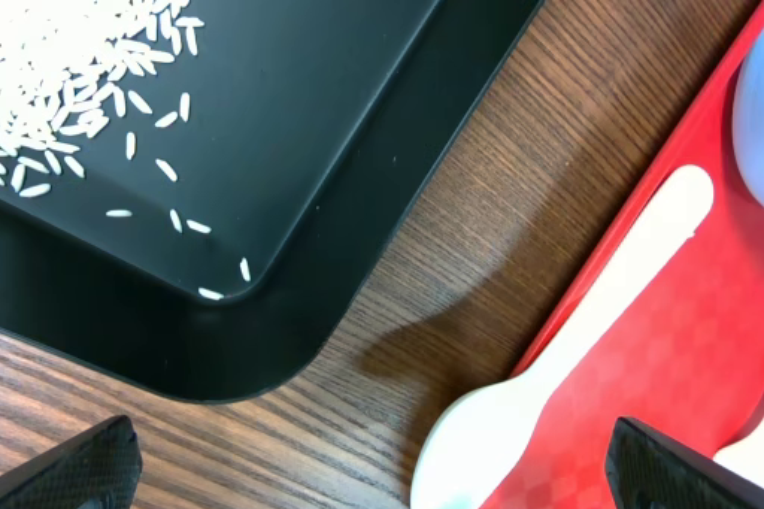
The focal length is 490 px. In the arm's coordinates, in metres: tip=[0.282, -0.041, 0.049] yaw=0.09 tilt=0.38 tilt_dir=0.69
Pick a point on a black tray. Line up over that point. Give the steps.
Black tray: at (29, 281)
Where the gripper would land: (312, 331)
Error right in the image ≈ -0.066 m
Error up in the image ≈ 0.028 m
Image right, in the arm's axes = (cos(yaw), sin(yaw)) = (cos(0.09), sin(0.09)) = (0.996, 0.090)
Image up, in the arm's axes = (-sin(yaw), cos(yaw)) = (-0.090, 0.996)
Move = error right × image right + error up × image up = -0.066 × (0.996, 0.090) + 0.028 × (-0.090, 0.996) = (-0.068, 0.022) m
Target = tip + move = (0.282, -0.041) + (-0.068, 0.022) = (0.214, -0.019) m
Length of the move = √((-0.068)² + 0.022²) = 0.071 m
Lined up before the move (within 0.02 m)? 0.071 ≥ 0.02, so no
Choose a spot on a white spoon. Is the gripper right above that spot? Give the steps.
White spoon: at (481, 433)
Where the gripper would land: (312, 331)
Error right in the image ≈ 0.057 m
Error up in the image ≈ -0.040 m
Image right, in the arm's axes = (cos(yaw), sin(yaw)) = (cos(0.09), sin(0.09)) = (0.996, 0.090)
Image up, in the arm's axes = (-sin(yaw), cos(yaw)) = (-0.090, 0.996)
Move = error right × image right + error up × image up = 0.057 × (0.996, 0.090) + (-0.040) × (-0.090, 0.996) = (0.060, -0.035) m
Target = tip + move = (0.282, -0.041) + (0.060, -0.035) = (0.342, -0.076) m
Length of the move = √(0.060² + (-0.035)²) = 0.069 m
Lined up (within 0.02 m)? 0.069 ≥ 0.02, so no
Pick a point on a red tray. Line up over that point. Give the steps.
Red tray: at (679, 367)
Where the gripper would land: (312, 331)
Error right in the image ≈ 0.159 m
Error up in the image ≈ -0.034 m
Image right, in the arm's axes = (cos(yaw), sin(yaw)) = (cos(0.09), sin(0.09)) = (0.996, 0.090)
Image up, in the arm's axes = (-sin(yaw), cos(yaw)) = (-0.090, 0.996)
Move = error right × image right + error up × image up = 0.159 × (0.996, 0.090) + (-0.034) × (-0.090, 0.996) = (0.161, -0.020) m
Target = tip + move = (0.282, -0.041) + (0.161, -0.020) = (0.443, -0.061) m
Length of the move = √(0.161² + (-0.020)²) = 0.162 m
Lined up before the move (within 0.02 m)? 0.162 ≥ 0.02, so no
